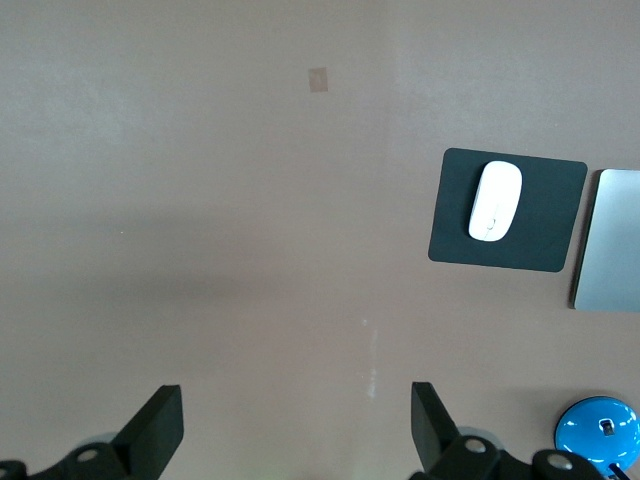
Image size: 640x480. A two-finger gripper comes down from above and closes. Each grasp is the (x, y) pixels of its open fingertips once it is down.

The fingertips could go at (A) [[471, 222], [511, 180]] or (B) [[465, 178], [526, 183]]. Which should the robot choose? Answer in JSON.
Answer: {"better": "B", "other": "too_narrow"}

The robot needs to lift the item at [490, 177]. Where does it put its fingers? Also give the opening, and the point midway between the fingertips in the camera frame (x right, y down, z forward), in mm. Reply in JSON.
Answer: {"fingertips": [[461, 206], [518, 205]], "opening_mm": 82, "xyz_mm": [236, -55, 546]}

